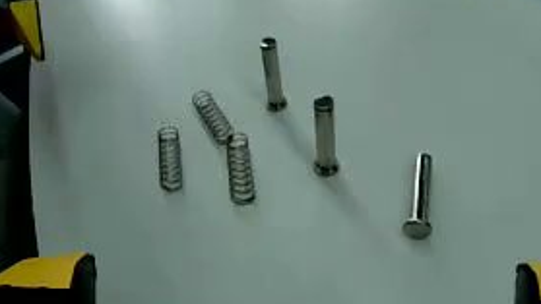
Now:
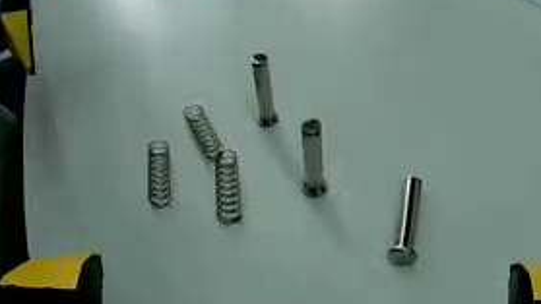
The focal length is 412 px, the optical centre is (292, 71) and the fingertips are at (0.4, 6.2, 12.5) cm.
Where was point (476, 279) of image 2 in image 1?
[486, 258]
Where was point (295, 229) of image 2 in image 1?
[307, 209]
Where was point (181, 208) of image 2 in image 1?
[191, 192]
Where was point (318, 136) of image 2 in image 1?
[331, 113]
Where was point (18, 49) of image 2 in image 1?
[27, 36]
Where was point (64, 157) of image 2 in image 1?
[69, 151]
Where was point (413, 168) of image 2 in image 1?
[422, 147]
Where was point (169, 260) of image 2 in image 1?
[181, 244]
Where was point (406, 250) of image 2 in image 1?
[421, 223]
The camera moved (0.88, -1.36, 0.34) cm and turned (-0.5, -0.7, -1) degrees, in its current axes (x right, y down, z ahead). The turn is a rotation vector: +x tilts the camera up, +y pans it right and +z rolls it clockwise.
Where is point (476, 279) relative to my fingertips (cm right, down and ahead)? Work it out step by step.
Match in image 1: (486, 258)
Lens distortion: too large to triangulate
Depth by eye ≈ 19.7 cm
Right of the camera ≈ 10.5 cm
Down from the camera ≈ 11.9 cm
From the fingertips = (right, down, depth) − fingertips = (10.5, 11.9, 19.7) − (0.4, 6.2, 12.5) = (10.1, 5.7, 7.2) cm
Between the fingers? no
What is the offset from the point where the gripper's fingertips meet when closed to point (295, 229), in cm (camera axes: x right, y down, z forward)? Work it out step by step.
Match in image 1: (307, 209)
Lens distortion: too large to triangulate
Depth by eye ≈ 23.8 cm
Right of the camera ≈ 0.2 cm
Down from the camera ≈ 9.6 cm
From the fingertips = (right, down, depth) − fingertips = (0.2, 9.6, 23.8) − (0.4, 6.2, 12.5) = (-0.2, 3.4, 11.3) cm
Between the fingers? no
